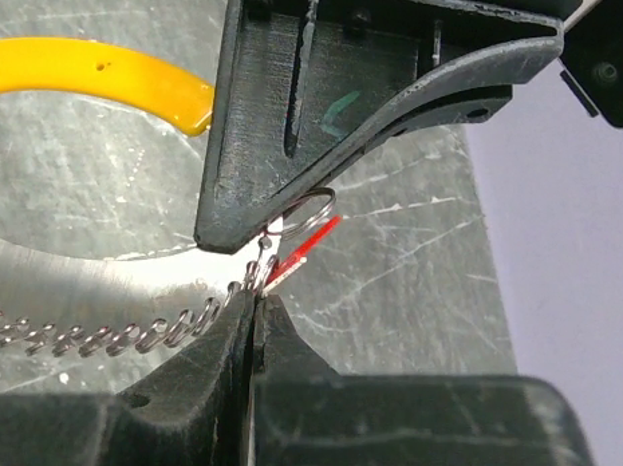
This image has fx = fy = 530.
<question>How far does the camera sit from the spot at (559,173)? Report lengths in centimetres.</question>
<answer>Maybe 67.6 cm.</answer>
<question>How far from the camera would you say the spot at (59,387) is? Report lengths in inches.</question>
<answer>15.4 in or so.</answer>
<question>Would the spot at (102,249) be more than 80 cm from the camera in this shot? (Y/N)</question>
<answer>N</answer>
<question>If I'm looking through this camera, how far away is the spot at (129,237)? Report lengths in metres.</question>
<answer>Depth: 0.443 m.</answer>
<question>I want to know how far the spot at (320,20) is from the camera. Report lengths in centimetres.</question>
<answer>Close to 15.5 cm.</answer>
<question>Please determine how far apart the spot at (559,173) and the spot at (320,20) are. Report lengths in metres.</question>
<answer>Close to 0.605 m.</answer>
